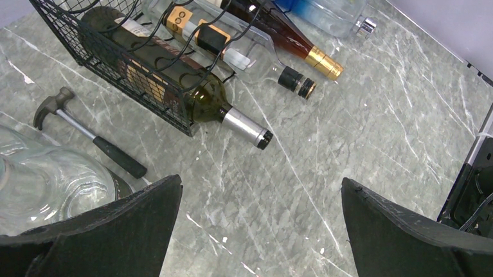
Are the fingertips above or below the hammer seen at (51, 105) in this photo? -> Below
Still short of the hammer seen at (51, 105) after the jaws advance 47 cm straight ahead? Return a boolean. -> False
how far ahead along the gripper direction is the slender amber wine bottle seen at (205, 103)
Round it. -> 20 cm
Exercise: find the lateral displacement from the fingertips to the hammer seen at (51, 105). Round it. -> 29 cm left
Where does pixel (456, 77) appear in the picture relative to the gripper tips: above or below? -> Above
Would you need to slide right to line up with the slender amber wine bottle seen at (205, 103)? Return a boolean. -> False
